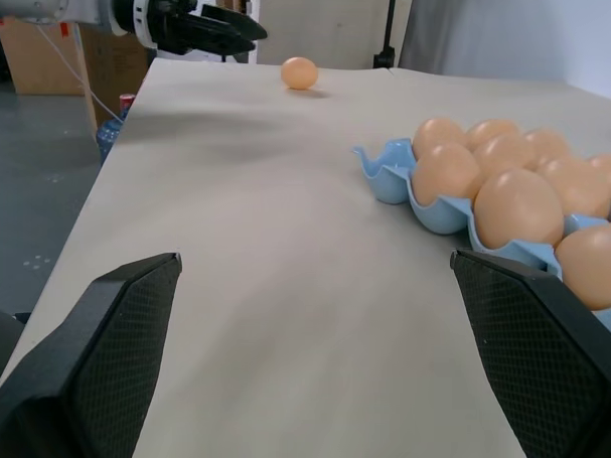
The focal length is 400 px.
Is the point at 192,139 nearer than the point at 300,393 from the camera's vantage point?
No

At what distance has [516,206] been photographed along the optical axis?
19.7 centimetres

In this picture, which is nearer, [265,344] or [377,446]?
[377,446]

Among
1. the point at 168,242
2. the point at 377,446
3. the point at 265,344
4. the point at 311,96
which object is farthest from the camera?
the point at 311,96

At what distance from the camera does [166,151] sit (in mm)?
319

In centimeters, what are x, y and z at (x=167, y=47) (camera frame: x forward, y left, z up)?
(36.5, 12.8, 16.8)

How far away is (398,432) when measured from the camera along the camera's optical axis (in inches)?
5.30

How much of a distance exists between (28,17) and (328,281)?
1.104 feet

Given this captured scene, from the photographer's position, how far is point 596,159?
0.25 meters

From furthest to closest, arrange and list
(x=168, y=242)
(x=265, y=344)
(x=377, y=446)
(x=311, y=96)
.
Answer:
(x=311, y=96) > (x=168, y=242) > (x=265, y=344) > (x=377, y=446)

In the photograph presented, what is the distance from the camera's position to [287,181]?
0.967 feet

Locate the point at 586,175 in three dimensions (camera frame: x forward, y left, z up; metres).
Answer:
(0.220, -0.155, 0.030)

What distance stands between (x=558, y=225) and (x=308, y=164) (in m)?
0.18

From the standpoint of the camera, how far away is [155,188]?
0.27 m

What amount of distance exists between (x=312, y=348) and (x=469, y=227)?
110mm

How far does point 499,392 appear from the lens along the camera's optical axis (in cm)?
8.1

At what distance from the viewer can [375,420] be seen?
13.8cm

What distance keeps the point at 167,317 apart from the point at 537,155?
0.895 feet

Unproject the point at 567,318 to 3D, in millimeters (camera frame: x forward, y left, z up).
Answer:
(67, -44, -15)

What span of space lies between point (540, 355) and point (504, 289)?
0.050 feet

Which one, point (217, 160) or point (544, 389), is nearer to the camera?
point (544, 389)

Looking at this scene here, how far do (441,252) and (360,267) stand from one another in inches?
2.21

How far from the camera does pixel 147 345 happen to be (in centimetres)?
7.9
